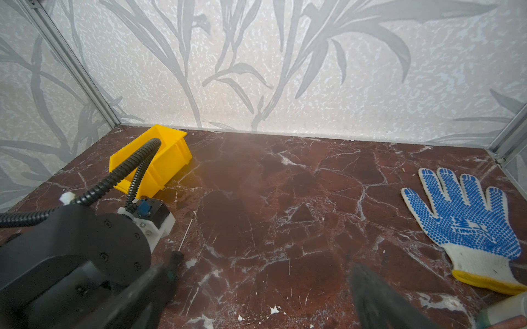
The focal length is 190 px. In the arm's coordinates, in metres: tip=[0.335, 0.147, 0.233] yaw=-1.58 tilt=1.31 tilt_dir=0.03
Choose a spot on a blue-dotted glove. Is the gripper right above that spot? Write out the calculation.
Blue-dotted glove: pixel (467, 225)
Spot straight below the gripper: below the image
Gap right in the image ≈ 0.325 m
Gap up in the image ≈ 0.126 m
Image right, in the arm's axes = (cos(yaw), sin(yaw)) = (cos(-1.58), sin(-1.58)) = (-0.009, -1.000)
Image up, in the arm's axes = (-sin(yaw), cos(yaw)) = (1.000, -0.009)
Move = gap right · image right + gap up · image up = 0.325 · (-0.009, -1.000) + 0.126 · (1.000, -0.009) = (0.123, -0.326) m
New position = tip + move = (0.335, 0.147) + (0.123, -0.326) = (0.458, -0.179) m
Length of the move = √(0.123² + (-0.326)²) = 0.348 m
Lined up (within 0.02 m)? 0.348 ≥ 0.02, so no
